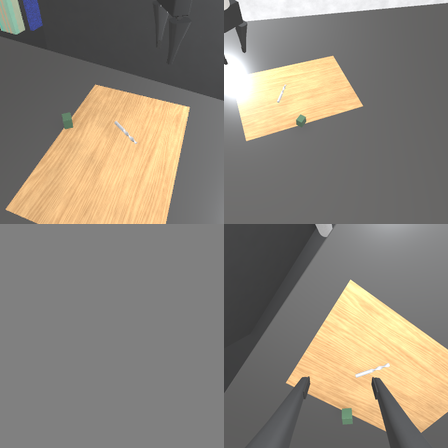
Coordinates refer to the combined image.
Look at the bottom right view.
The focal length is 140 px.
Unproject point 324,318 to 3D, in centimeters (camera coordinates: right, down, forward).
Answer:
(-2.2, -3.5, 28.4)

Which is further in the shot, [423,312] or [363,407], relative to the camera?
[363,407]

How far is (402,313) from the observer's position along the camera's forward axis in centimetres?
27.1

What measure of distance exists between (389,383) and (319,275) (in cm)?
29.0

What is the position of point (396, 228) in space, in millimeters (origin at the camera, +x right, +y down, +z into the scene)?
(99, -177, 222)

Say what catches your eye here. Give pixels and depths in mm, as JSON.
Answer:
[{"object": "block", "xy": [347, 416], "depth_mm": 345}]

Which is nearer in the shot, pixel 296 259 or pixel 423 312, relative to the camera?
pixel 423 312

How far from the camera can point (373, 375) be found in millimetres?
328

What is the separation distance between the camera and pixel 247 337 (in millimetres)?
1194

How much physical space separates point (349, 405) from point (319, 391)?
89mm

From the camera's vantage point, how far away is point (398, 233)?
8.84 inches

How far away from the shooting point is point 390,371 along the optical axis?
0.321m

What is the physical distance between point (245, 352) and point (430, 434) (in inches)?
54.00

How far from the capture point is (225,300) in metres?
0.613

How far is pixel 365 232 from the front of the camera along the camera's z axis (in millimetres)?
227

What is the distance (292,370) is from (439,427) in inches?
17.40

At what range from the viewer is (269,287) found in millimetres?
902

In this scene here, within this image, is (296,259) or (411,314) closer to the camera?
(411,314)
